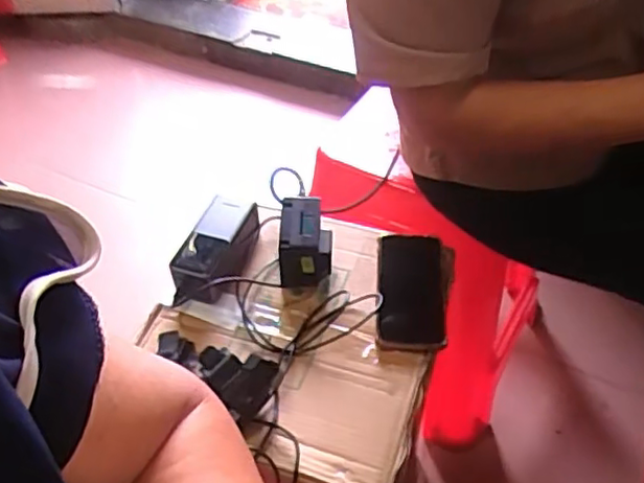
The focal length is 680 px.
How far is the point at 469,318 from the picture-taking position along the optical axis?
106.5cm

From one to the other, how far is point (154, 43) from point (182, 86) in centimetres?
15.8

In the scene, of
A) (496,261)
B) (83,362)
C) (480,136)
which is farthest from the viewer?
(496,261)

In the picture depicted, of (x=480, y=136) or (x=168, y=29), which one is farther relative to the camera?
(x=168, y=29)

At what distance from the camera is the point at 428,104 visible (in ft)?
2.018

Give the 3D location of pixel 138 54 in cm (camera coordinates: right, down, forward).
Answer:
(-58.4, -59.4, 215.6)

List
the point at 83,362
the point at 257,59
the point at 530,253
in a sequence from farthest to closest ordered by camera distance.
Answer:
1. the point at 257,59
2. the point at 530,253
3. the point at 83,362

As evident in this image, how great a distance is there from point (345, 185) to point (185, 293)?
329 millimetres

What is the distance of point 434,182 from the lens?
849 mm

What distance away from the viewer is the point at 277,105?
81.14 inches

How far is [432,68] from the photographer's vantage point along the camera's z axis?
0.580m

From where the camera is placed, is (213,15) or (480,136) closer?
(480,136)

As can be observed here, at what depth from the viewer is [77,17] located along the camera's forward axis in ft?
6.817

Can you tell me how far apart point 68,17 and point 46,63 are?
21.3 cm

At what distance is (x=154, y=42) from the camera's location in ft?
6.930

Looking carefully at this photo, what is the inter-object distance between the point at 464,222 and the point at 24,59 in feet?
6.172

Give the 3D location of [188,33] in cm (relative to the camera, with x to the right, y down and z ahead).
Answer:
(-40.3, -62.7, 205.2)

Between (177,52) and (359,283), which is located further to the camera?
(177,52)

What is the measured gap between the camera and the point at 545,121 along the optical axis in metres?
0.605

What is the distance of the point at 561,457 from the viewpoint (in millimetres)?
1197

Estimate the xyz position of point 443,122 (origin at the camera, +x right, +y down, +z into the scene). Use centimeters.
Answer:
(11.3, -11.0, 63.6)

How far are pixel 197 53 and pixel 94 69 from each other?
373mm

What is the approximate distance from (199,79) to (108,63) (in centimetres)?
31.2
